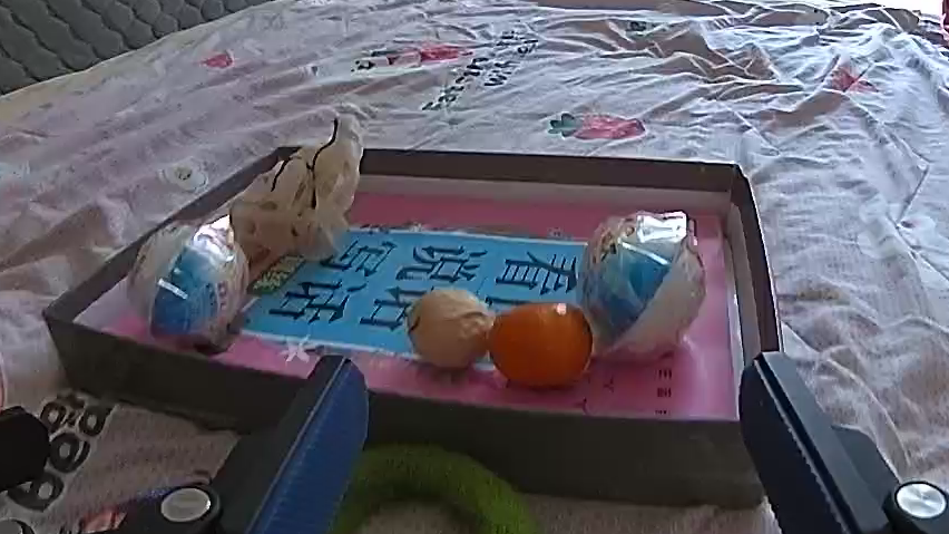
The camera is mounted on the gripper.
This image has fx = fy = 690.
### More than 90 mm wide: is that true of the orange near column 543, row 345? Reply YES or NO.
NO.

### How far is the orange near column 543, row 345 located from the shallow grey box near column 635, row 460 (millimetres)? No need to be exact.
58

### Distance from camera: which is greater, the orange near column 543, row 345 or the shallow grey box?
orange

